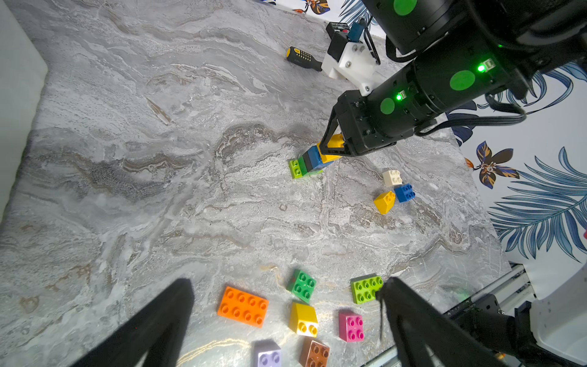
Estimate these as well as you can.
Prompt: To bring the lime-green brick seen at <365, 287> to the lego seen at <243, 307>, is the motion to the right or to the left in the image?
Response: Left.

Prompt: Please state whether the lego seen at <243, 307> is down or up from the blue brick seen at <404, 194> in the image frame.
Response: Down.

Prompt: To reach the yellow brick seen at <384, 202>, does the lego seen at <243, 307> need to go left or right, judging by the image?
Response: Right.

